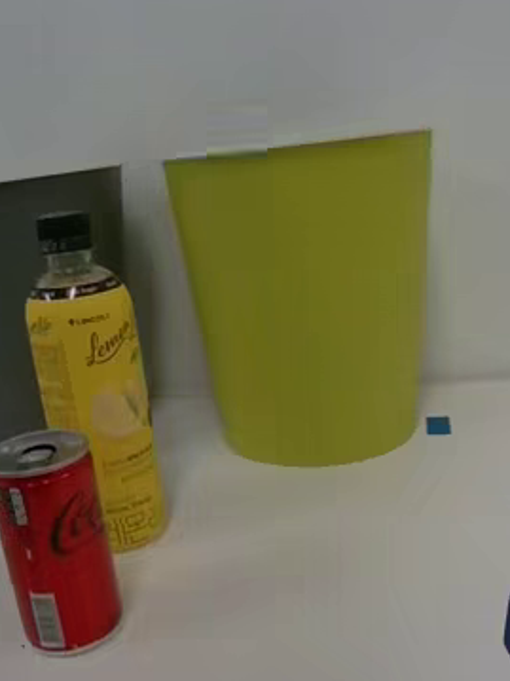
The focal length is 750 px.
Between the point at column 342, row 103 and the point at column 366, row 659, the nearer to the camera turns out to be the point at column 366, row 659.
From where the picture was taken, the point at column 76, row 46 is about 639 millimeters away.
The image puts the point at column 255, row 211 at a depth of 486 millimeters.
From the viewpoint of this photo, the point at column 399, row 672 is 329 millimeters away.
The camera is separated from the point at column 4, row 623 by 393 millimeters.
